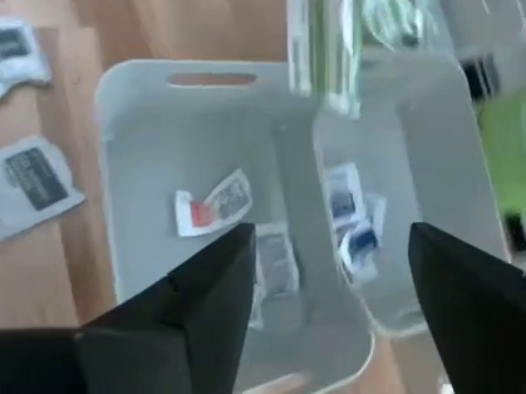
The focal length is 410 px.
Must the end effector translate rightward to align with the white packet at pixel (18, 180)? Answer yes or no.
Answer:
No.
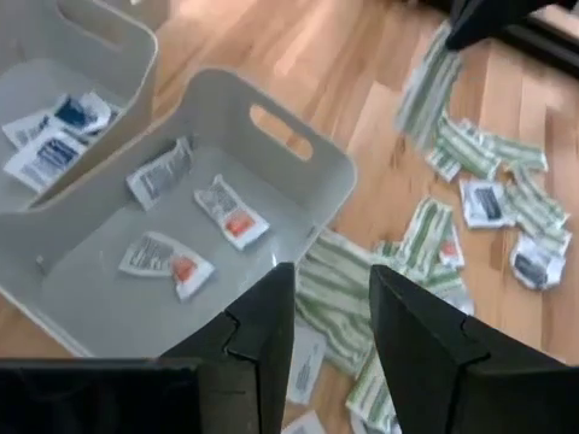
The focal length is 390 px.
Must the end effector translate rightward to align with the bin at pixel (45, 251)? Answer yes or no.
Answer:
No.
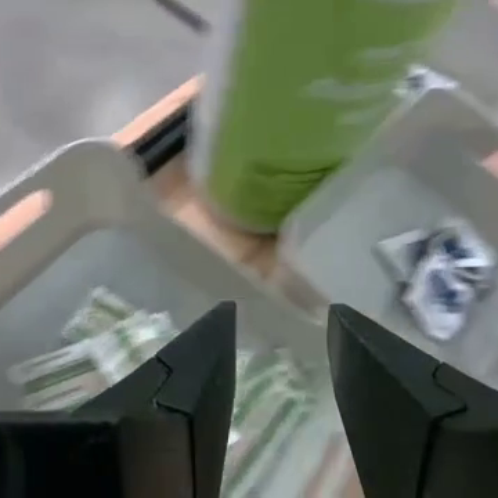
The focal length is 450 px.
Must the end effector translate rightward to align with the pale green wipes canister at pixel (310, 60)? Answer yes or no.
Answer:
Yes.
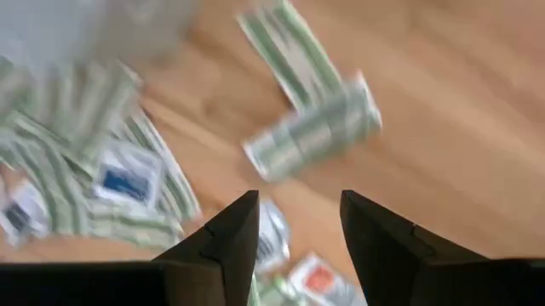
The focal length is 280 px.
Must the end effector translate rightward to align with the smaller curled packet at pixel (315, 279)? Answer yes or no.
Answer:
Yes.
